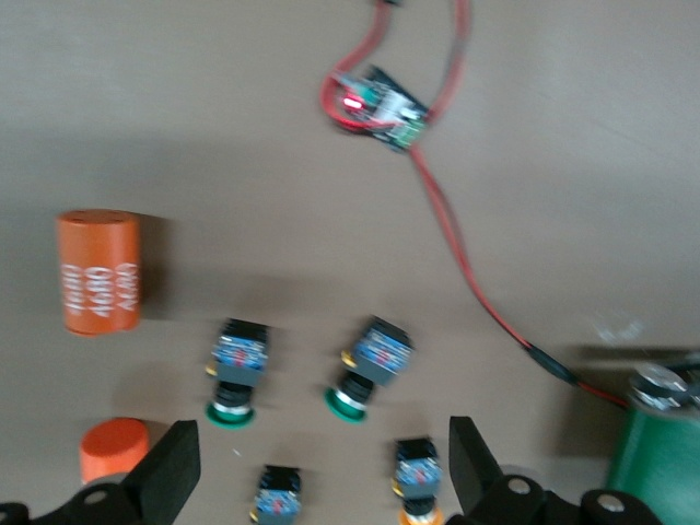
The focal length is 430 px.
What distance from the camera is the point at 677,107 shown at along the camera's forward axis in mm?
296

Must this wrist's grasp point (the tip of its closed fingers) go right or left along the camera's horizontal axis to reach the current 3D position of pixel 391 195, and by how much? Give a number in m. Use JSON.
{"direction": "right", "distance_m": 0.037}

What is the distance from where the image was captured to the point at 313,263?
0.321 metres

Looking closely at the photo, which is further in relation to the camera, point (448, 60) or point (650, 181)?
point (650, 181)

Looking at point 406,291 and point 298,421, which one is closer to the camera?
point 406,291

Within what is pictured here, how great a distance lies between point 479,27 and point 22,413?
460mm

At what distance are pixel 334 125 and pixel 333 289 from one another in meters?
0.121

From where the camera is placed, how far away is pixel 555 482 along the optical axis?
0.398m

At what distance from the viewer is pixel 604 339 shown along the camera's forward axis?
0.352 metres

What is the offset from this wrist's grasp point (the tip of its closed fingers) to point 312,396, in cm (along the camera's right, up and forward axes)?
(-2.5, -4.7, 19.4)

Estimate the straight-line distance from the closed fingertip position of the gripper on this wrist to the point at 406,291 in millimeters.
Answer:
180

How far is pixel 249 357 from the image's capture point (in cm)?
31.1

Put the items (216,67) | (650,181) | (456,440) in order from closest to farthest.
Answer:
(456,440) → (216,67) → (650,181)

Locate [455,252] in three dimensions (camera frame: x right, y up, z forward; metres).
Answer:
(0.078, 0.012, 0.323)

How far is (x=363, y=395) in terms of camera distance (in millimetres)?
327

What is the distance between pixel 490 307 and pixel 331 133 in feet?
0.596

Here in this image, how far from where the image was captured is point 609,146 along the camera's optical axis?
0.302 m

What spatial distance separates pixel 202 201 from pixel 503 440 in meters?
0.326

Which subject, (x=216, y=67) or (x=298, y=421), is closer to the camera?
(x=216, y=67)

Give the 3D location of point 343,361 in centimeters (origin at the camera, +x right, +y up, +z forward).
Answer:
(-0.8, -7.8, 35.0)

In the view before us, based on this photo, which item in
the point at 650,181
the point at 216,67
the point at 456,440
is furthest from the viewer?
the point at 650,181

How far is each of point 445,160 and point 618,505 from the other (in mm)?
244

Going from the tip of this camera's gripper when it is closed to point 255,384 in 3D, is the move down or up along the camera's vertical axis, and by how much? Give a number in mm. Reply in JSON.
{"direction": "down", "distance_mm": 26}

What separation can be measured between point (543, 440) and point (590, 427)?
4.3cm

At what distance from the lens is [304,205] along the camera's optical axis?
0.306 m

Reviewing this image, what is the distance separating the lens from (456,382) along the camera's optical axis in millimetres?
360

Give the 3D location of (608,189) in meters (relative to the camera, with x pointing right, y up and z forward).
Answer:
(0.190, 0.058, 0.312)
